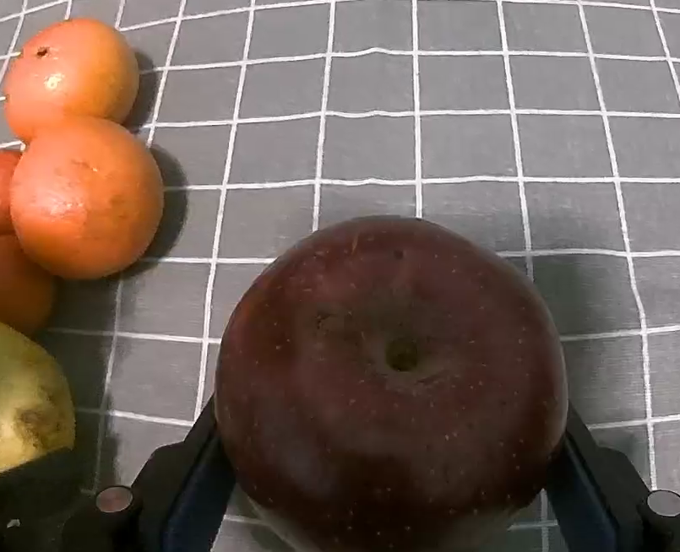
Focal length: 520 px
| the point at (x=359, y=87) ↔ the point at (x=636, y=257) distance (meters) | 0.135 |
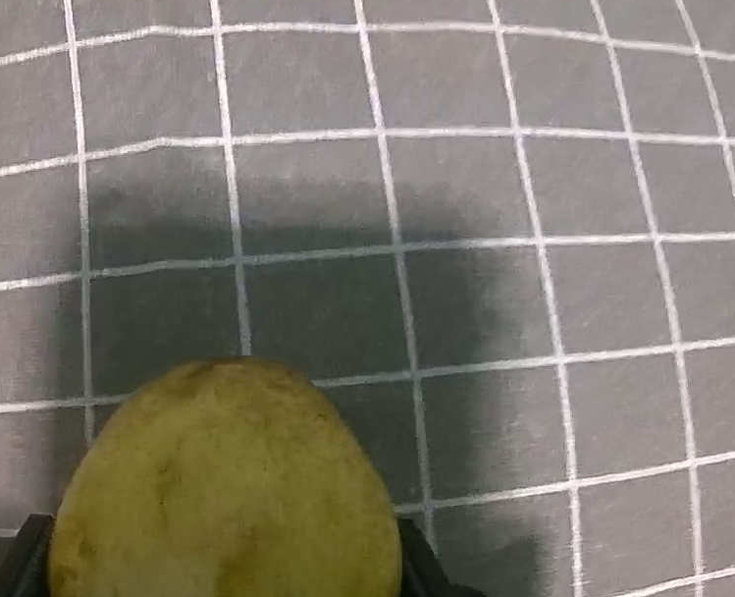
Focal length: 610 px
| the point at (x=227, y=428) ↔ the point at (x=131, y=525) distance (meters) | 0.021 |
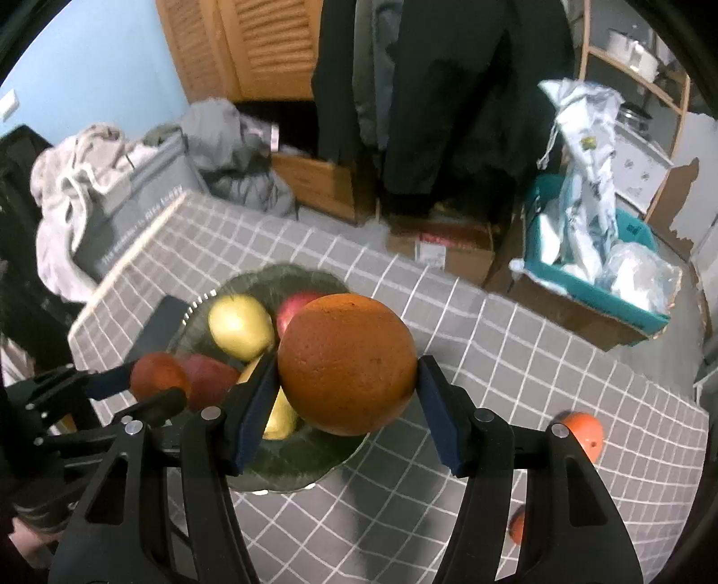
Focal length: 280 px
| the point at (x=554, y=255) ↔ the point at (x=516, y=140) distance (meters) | 0.213 |
